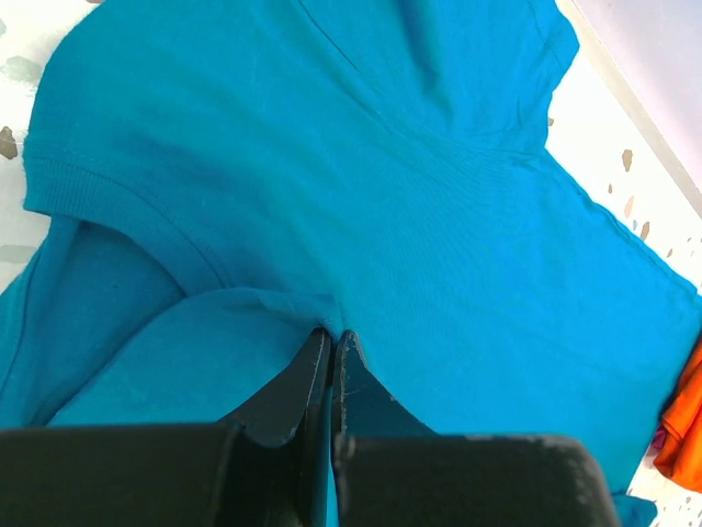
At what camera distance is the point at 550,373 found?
345mm

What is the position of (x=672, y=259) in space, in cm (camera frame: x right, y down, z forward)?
(30.8, -0.7, 41.4)

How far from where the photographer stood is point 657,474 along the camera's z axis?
1.693ft

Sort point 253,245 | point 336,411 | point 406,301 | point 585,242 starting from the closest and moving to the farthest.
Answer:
point 336,411 < point 253,245 < point 406,301 < point 585,242

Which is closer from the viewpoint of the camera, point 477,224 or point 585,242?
point 477,224

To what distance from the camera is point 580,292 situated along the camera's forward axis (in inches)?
13.40

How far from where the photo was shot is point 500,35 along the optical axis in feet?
0.788

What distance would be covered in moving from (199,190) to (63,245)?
0.053 meters

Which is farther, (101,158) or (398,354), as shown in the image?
(398,354)

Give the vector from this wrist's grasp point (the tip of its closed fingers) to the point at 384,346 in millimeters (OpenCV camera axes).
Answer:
(23, 22, 101)

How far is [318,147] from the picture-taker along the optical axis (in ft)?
0.659

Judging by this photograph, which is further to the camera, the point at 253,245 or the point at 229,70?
the point at 253,245

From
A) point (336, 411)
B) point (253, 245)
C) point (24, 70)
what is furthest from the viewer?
point (253, 245)

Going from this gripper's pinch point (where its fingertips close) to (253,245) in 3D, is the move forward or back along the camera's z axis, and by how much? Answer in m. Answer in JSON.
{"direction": "forward", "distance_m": 0.046}

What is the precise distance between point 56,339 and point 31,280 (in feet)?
0.101

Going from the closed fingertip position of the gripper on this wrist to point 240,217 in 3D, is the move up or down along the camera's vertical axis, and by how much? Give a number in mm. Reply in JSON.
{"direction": "up", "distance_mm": 46}

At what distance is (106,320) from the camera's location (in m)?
0.172

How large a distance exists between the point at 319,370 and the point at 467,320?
0.637ft

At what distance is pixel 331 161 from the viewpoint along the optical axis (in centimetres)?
20.6

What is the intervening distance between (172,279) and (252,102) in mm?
82

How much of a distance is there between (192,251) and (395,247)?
4.22 inches

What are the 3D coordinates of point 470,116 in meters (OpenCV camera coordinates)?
(0.063, -0.085, 0.241)

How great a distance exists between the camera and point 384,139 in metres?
0.217

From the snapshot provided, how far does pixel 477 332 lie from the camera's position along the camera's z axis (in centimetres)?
28.8

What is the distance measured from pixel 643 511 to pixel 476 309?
393 millimetres

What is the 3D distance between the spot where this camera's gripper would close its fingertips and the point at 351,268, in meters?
0.081

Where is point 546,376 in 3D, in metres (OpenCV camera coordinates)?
(0.152, 0.088, 0.342)
